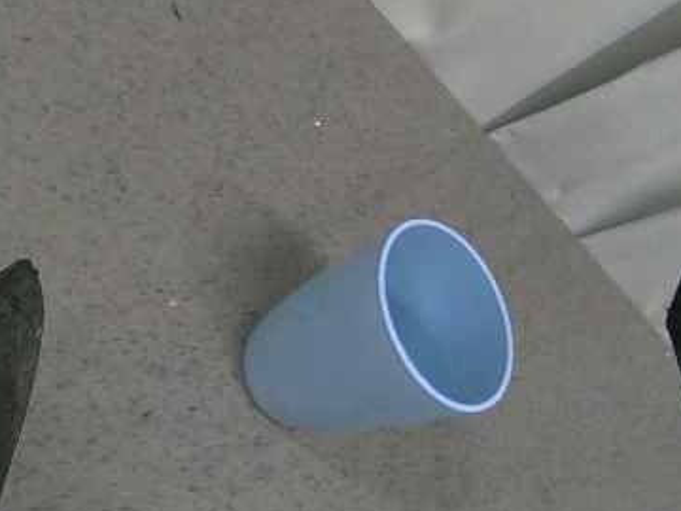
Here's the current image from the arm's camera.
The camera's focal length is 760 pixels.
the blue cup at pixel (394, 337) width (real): 7 centimeters
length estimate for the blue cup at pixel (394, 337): 12 centimeters
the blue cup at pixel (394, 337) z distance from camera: 27 centimeters
